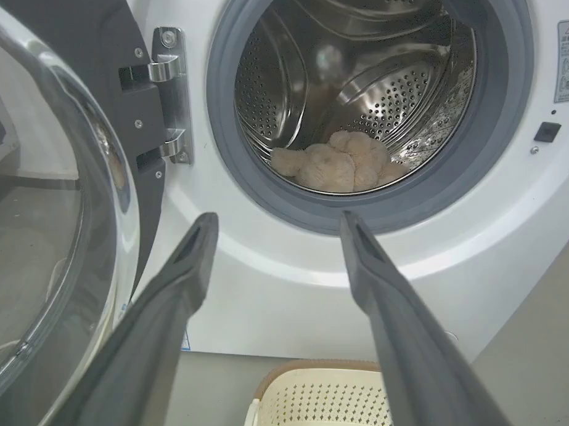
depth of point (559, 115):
31.2 cm
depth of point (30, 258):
23.2 cm
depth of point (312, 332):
51.4 cm
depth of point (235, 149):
34.8 cm
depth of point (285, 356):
56.0 cm
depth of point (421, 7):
56.8 cm
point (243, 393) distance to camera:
53.8 cm
